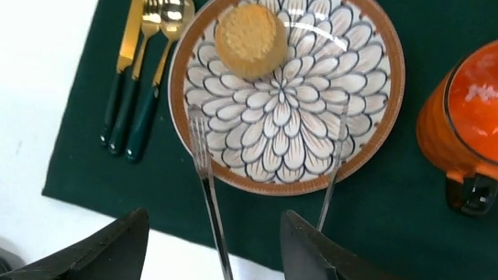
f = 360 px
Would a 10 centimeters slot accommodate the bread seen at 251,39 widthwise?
Yes.
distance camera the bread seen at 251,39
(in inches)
Around 12.4 inches.
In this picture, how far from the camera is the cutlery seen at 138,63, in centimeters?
Around 38.3 centimeters.
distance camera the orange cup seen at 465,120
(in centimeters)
Around 30.2 centimeters.
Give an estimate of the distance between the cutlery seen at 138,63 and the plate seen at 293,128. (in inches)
Around 7.0 inches.
